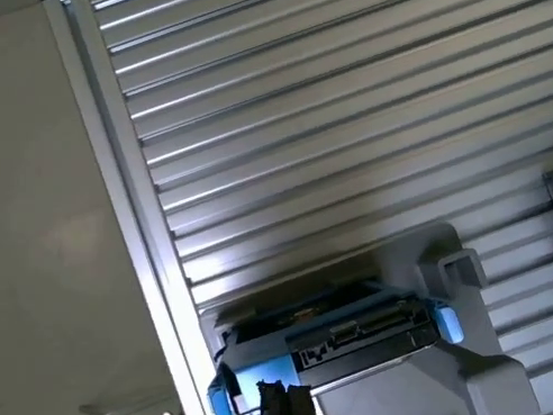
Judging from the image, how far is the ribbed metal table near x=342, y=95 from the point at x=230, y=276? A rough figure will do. 17 cm
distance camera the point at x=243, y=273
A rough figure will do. 35 cm
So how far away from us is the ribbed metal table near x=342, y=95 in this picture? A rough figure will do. 37 cm
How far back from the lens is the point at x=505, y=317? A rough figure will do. 36 cm
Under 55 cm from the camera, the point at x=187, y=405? Yep
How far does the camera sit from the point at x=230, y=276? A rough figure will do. 35 cm
